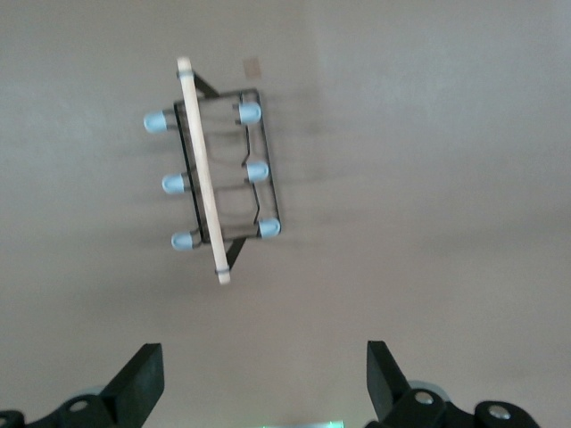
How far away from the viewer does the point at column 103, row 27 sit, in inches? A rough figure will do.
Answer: 20
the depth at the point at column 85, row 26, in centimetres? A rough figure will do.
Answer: 51
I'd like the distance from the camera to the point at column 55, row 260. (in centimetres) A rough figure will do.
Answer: 58
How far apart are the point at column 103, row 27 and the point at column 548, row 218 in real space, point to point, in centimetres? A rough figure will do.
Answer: 76
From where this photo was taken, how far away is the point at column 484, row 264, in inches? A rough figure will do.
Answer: 23
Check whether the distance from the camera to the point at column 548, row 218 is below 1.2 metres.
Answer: Yes.
